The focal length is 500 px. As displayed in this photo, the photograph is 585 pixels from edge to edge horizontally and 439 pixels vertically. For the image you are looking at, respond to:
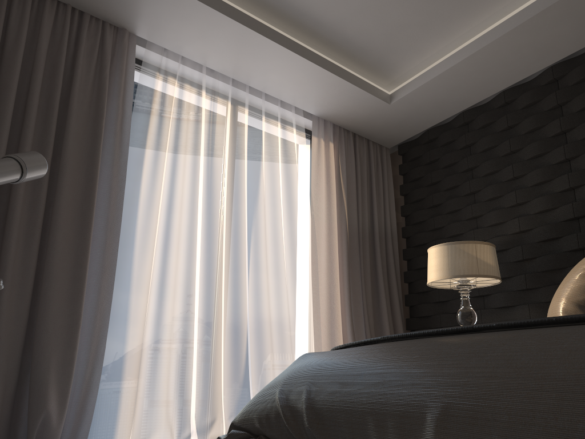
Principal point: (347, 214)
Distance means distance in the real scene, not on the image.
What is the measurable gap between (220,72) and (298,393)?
269 centimetres

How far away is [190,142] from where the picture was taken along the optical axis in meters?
3.29

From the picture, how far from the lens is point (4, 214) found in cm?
241

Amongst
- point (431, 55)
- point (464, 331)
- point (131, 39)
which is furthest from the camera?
point (431, 55)

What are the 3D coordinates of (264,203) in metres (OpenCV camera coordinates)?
(-0.60, -0.08, 3.59)

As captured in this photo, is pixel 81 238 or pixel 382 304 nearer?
pixel 81 238

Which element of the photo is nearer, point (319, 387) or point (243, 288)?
point (319, 387)

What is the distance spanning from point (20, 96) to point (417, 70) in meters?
2.60

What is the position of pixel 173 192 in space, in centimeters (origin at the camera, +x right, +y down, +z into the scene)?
(-108, -13, 311)

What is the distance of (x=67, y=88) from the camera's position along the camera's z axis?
278cm

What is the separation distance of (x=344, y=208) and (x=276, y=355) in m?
1.29

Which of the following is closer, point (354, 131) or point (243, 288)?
point (243, 288)

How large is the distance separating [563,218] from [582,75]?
3.09ft

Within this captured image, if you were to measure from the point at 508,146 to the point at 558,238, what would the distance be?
2.61ft

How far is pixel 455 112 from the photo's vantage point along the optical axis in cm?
412

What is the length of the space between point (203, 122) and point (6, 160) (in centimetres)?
148

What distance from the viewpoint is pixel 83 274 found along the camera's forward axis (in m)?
2.49

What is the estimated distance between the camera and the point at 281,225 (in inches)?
144

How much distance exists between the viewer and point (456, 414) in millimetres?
962

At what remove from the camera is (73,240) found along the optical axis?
253 centimetres

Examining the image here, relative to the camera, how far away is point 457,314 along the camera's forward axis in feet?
10.2

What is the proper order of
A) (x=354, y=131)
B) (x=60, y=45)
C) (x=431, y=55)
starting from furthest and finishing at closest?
1. (x=354, y=131)
2. (x=431, y=55)
3. (x=60, y=45)

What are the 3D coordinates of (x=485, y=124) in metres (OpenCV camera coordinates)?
(1.07, -0.69, 3.90)
